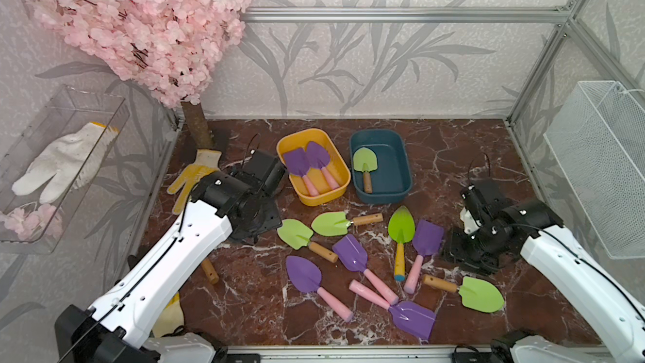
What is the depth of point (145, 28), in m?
0.77
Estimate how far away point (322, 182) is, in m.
1.06
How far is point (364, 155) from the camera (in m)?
1.12
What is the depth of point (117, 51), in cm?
78.3
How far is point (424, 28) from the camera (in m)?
1.02
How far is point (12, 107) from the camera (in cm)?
64.7
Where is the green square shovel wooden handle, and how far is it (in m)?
(364, 160), 1.108 m
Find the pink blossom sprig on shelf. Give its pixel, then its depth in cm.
(35, 224), 60.0 cm
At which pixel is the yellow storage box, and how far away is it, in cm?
(318, 173), 108.5 cm
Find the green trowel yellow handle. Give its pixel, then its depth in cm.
(401, 225), 96.9 cm
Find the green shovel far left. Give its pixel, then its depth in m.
(207, 267), 0.876 m
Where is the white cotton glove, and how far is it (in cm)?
(74, 160), 70.4 cm
